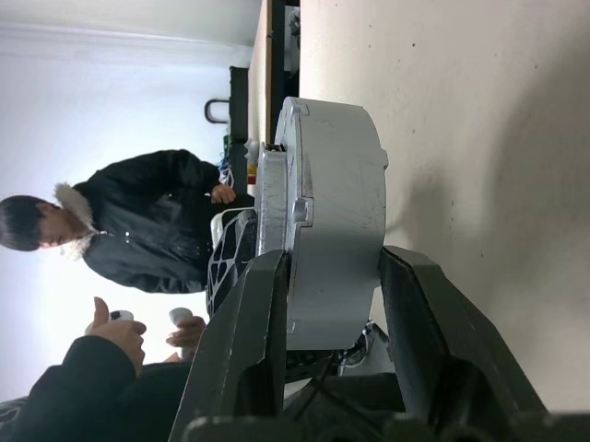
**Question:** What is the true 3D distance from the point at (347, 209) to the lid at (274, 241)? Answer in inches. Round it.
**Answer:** roughly 1 in

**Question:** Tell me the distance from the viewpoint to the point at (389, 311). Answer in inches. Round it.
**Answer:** roughly 3 in

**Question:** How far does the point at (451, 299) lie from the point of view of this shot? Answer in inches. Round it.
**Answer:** roughly 3 in

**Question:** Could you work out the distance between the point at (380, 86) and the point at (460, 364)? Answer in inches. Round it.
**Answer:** roughly 9 in

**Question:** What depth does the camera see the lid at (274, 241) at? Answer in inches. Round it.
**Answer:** roughly 4 in

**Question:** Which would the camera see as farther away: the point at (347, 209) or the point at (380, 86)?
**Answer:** the point at (380, 86)

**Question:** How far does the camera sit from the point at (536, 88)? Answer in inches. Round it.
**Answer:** roughly 5 in

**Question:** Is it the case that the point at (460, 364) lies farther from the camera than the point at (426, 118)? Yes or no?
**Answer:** no

